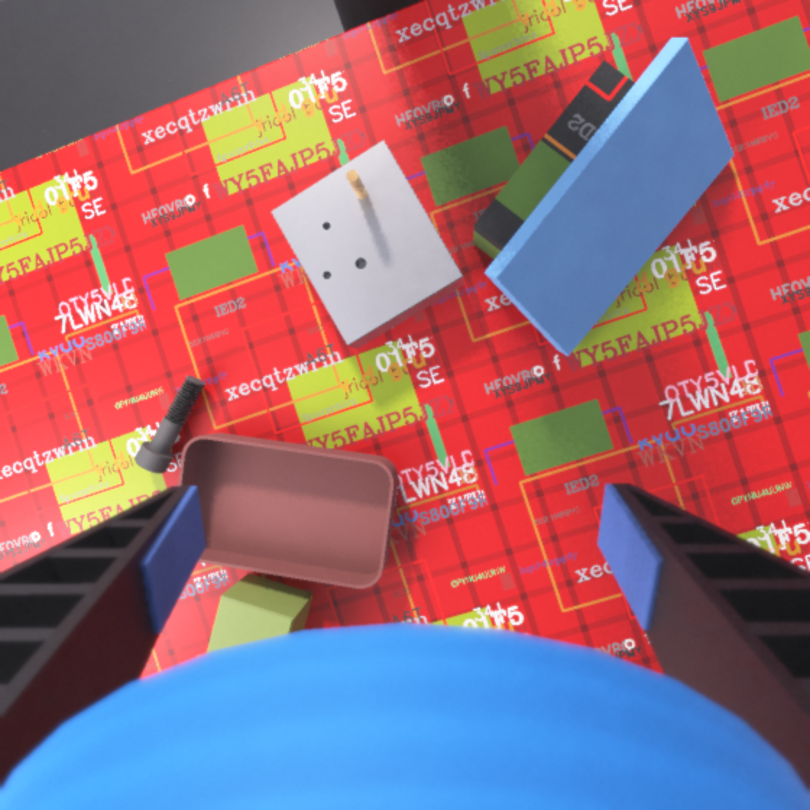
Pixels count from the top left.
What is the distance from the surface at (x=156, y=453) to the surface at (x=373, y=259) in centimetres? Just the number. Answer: 16
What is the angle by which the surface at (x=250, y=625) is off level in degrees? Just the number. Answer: 0
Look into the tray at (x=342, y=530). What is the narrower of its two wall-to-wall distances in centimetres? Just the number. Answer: 7
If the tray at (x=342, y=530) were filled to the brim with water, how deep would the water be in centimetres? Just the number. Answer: 2
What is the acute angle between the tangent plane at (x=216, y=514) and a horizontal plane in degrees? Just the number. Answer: 0
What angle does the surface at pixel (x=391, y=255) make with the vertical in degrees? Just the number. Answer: 90
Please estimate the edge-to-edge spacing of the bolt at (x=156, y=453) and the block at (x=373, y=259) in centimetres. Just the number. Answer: 8
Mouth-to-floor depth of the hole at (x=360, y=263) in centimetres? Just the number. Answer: 1
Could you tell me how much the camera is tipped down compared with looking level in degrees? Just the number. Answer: 84
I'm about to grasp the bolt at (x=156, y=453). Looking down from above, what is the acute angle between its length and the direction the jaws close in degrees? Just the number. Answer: 60
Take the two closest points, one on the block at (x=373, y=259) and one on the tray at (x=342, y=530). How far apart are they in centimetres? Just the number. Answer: 6
